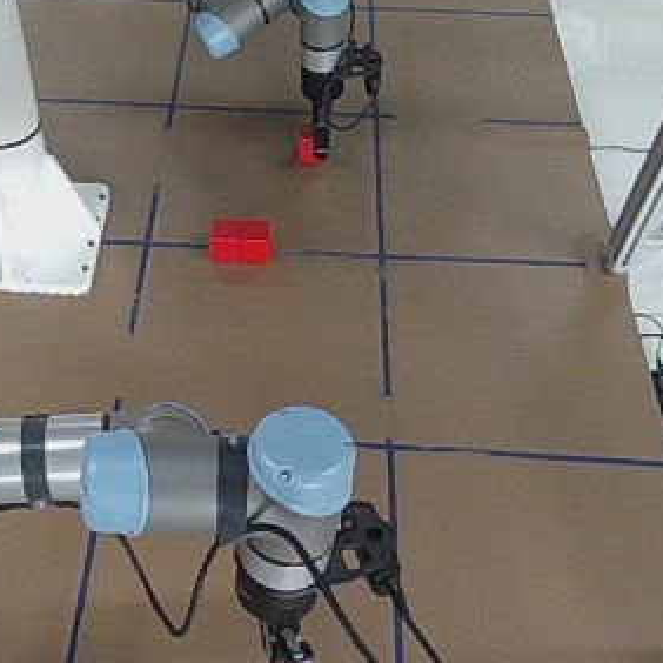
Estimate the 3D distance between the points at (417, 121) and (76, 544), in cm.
110.4
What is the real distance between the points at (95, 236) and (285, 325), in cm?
36.7
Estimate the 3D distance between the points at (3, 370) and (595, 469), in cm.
87.5
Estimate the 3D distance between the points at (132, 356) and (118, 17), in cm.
98.5
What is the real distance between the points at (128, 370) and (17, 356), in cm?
17.6
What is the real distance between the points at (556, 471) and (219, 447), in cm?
76.2
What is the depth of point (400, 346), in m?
1.349
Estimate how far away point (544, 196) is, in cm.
156.2
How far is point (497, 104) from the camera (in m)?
1.722
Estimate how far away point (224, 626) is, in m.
1.077
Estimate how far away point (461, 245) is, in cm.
148.5
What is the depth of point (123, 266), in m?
1.451
